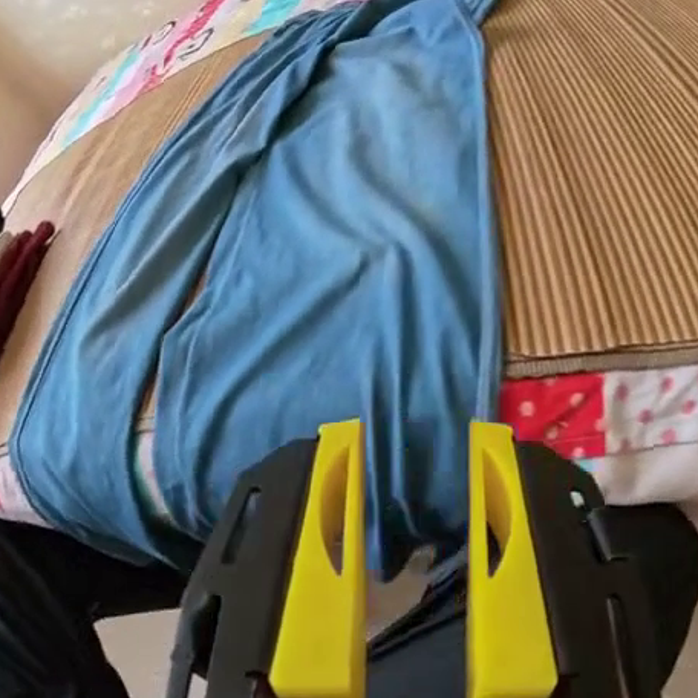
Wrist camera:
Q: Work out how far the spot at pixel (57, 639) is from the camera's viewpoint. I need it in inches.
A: Its depth is about 15.3 inches.
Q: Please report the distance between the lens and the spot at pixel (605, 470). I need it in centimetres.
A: Maybe 20.3 centimetres.
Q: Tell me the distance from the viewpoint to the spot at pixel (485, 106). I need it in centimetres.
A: The depth is 35.3 centimetres.
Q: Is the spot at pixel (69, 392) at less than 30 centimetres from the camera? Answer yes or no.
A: no
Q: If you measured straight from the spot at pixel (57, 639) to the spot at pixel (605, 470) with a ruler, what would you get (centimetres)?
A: I get 61.8 centimetres.
